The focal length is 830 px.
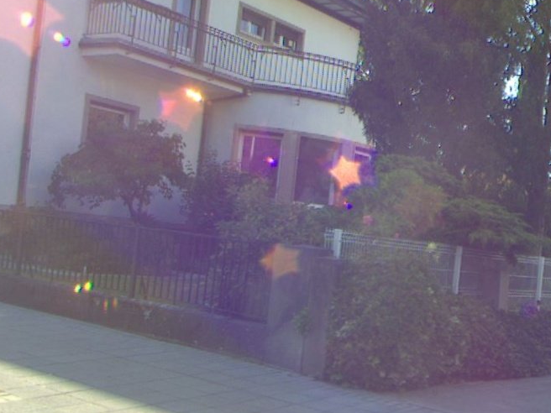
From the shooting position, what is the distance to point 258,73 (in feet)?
74.2

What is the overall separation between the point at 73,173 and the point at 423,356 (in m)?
10.8

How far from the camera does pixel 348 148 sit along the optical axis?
2111cm

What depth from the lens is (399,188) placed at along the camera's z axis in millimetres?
9050

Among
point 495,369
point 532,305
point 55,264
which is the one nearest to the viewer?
point 495,369

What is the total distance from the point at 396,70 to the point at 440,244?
4.17 m

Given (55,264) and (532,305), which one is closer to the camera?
(532,305)

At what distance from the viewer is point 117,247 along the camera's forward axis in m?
15.7

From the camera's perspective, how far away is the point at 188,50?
2124 cm

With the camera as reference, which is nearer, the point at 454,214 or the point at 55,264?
the point at 454,214

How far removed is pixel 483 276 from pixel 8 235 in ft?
30.8

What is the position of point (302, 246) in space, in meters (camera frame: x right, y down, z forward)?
(0.27, 0.36, 7.82)

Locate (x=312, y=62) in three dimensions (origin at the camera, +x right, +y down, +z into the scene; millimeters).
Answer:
(966, -3400, 20773)

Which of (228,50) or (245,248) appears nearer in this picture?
(245,248)

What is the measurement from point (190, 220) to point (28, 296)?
30.2 feet

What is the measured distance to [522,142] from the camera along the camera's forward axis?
550 inches

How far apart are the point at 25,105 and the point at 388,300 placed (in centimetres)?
1246

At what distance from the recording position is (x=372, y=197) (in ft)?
29.4

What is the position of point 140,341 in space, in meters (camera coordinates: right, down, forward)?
(-1.35, 1.34, 8.84)

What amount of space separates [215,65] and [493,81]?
399 inches

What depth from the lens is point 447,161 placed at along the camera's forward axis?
43.7 ft

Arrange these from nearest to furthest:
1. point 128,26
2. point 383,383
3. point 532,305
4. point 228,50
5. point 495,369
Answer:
point 383,383
point 495,369
point 532,305
point 128,26
point 228,50

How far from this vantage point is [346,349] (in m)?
7.17
